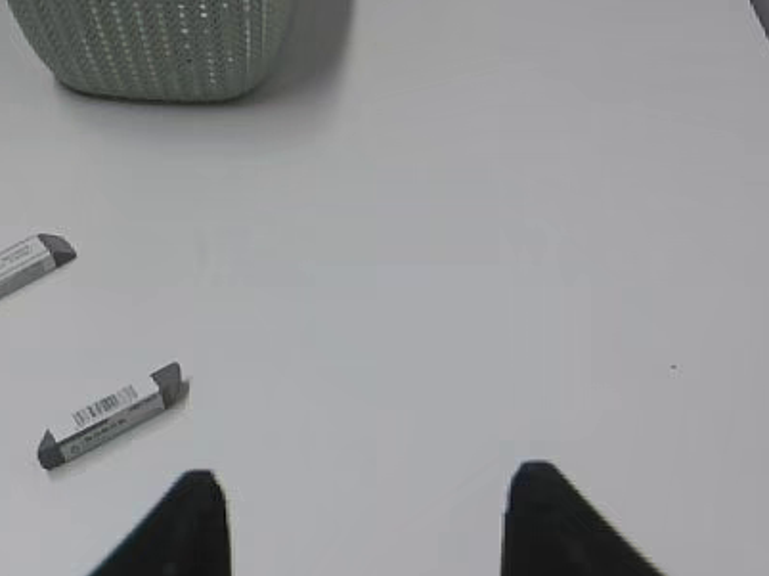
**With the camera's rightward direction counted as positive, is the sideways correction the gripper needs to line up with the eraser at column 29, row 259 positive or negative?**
negative

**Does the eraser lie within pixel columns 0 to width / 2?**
yes

